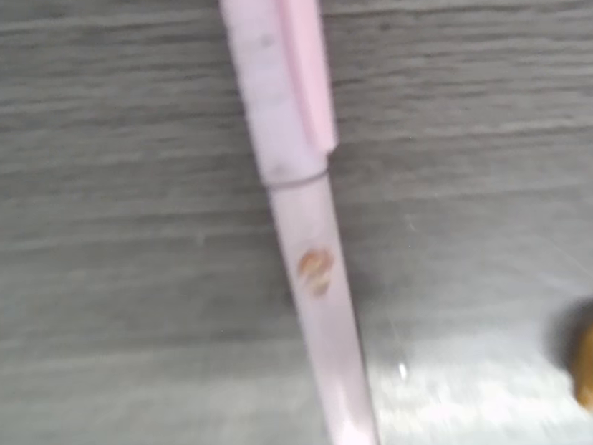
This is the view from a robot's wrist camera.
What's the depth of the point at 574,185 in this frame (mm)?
97 mm
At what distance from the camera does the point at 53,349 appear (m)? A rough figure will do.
0.12 m
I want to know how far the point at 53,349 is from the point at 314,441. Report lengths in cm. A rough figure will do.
6 cm
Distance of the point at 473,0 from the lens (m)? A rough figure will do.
0.09 m
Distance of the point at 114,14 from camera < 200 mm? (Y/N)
Y
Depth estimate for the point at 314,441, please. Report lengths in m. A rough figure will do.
0.12 m
